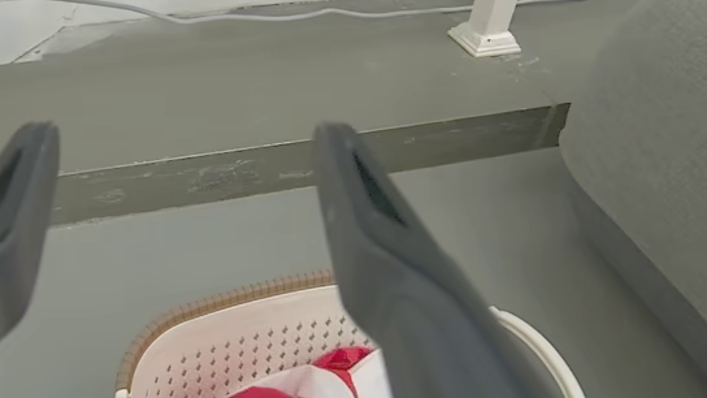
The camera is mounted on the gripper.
Query: Find the distance between the point at (x=122, y=102) and the camera. Measure in metres. Just the number.
Result: 0.735
Query: Is the point at (x=289, y=293) at less than 1 m from the camera? Reply YES or NO.
Result: YES
Query: Camera-to-point at (x=107, y=362) range, in metres? Just the number.
Result: 0.564
Query: Can you tell how much farther the camera is from the point at (x=616, y=79) than from the point at (x=426, y=286), in metres? Just the number.
Result: 0.565
